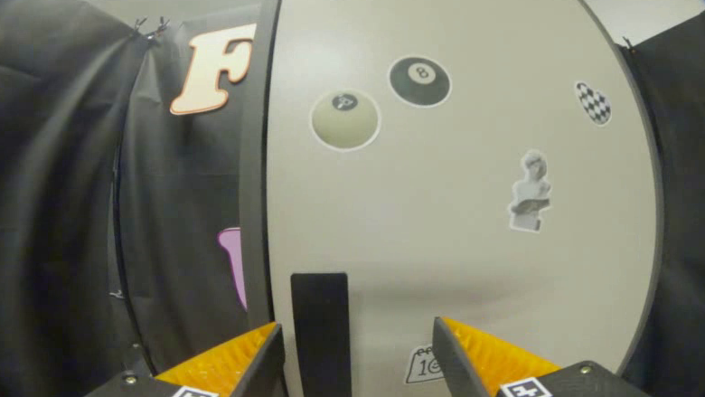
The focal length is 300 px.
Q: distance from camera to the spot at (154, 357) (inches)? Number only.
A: 17.0
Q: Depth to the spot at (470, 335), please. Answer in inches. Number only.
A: 4.5
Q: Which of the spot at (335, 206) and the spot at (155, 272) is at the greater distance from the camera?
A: spot at (155, 272)
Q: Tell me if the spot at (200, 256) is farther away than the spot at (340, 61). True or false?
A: true
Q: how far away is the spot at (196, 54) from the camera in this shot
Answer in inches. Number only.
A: 19.3
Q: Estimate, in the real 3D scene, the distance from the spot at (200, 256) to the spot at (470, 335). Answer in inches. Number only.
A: 18.8
